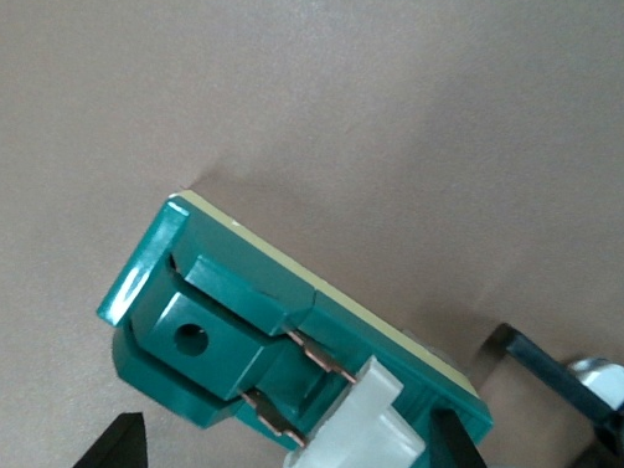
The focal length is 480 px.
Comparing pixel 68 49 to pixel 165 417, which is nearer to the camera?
pixel 68 49

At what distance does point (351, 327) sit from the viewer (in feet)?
0.449

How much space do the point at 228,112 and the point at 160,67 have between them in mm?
26

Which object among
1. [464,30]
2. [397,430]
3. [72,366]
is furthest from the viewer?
[72,366]

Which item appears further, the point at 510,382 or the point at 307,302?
the point at 510,382

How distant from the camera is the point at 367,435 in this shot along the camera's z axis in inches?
4.91

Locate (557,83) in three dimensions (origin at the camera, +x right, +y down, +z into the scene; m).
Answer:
(0.079, -0.048, 0.153)

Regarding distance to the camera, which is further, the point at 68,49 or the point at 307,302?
the point at 68,49

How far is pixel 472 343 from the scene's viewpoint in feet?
0.551

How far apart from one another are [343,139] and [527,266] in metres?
0.077

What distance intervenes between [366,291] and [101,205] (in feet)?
0.310

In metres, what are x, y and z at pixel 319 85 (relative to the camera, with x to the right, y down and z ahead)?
(0.002, -0.048, 0.154)

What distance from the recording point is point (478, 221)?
0.161m

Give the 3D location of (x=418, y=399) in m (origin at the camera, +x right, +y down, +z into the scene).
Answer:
(0.031, 0.048, 0.138)

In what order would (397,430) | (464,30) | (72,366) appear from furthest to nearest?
(72,366)
(464,30)
(397,430)

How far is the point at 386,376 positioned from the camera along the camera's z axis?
0.125m

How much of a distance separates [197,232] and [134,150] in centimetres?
5.0

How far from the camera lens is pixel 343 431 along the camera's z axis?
0.407 ft

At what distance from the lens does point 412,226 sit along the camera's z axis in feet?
0.529

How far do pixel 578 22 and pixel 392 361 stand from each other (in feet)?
0.395

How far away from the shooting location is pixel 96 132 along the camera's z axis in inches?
6.21

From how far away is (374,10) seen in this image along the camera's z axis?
15.0 cm

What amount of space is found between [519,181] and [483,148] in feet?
0.055
